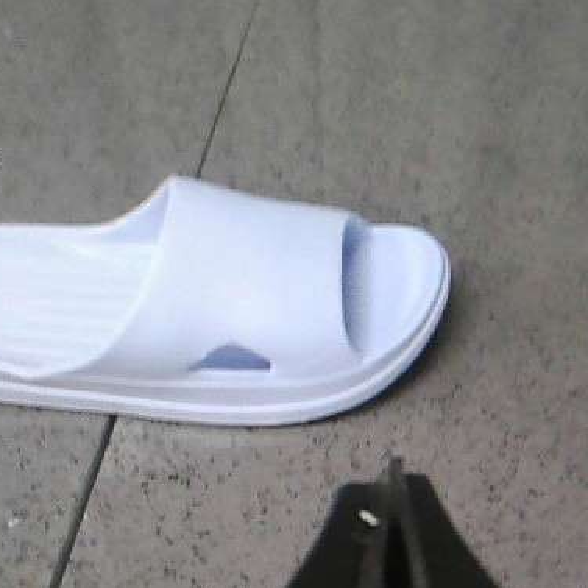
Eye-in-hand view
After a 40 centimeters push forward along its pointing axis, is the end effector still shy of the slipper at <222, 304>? No.
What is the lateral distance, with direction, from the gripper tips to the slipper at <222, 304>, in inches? left by 2.4
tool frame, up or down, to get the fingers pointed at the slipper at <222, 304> down
